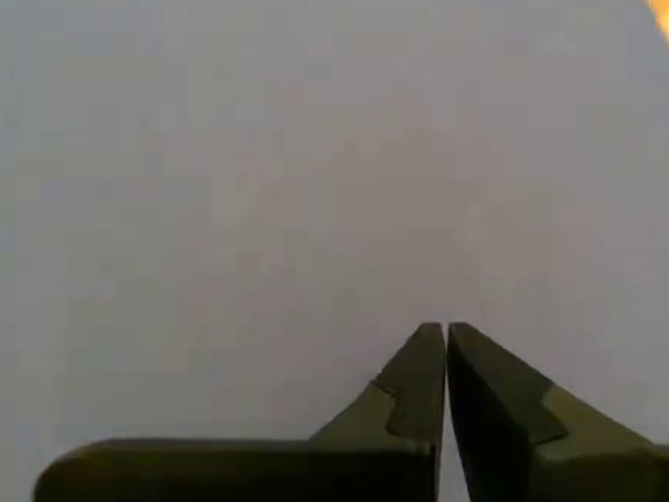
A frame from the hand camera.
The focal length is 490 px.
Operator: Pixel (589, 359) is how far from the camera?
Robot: Estimated at 132 millimetres.
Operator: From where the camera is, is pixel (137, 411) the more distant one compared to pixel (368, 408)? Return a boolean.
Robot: true
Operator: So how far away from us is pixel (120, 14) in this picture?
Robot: Estimated at 150 millimetres.
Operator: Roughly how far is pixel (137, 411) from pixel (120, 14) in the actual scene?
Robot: Looks like 112 millimetres.
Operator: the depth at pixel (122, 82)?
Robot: That's 146 millimetres.
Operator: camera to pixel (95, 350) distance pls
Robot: About 132 millimetres.
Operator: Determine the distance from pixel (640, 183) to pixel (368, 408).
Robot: Roughly 130 millimetres.
